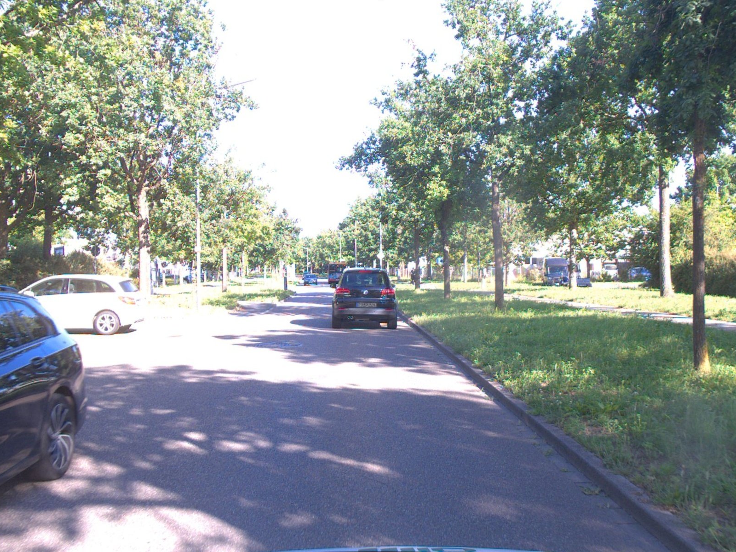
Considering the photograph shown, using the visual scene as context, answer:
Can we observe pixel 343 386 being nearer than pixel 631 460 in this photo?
No

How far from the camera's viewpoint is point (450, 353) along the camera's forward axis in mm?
14472

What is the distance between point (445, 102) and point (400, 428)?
44.7 ft

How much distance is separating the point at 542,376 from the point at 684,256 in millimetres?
37339

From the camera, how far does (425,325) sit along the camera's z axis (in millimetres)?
20402

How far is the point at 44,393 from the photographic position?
5.28 meters

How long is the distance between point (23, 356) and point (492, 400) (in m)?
5.76

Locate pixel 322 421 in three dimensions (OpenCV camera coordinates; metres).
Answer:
(-0.48, 1.47, 7.86)

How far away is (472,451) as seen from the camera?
655 centimetres

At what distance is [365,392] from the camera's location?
9.80 meters

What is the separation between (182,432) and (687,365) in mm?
6457

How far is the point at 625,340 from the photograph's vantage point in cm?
1313

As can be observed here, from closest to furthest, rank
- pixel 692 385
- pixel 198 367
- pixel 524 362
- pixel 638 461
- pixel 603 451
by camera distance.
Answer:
pixel 638 461 → pixel 603 451 → pixel 692 385 → pixel 524 362 → pixel 198 367

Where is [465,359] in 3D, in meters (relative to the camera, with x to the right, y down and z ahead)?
(1.67, 1.36, 12.74)

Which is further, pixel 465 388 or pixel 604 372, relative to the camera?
pixel 465 388

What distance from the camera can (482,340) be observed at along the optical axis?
1377 centimetres

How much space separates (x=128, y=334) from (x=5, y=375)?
16.5 m

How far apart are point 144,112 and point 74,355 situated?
796 inches

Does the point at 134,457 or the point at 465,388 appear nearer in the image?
the point at 134,457

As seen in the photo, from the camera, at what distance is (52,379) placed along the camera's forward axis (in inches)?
214

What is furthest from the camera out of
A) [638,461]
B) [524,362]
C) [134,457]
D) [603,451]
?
[524,362]

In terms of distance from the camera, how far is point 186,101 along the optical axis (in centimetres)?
2594

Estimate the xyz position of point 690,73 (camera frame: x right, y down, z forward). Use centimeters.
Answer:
(360, -216, 823)
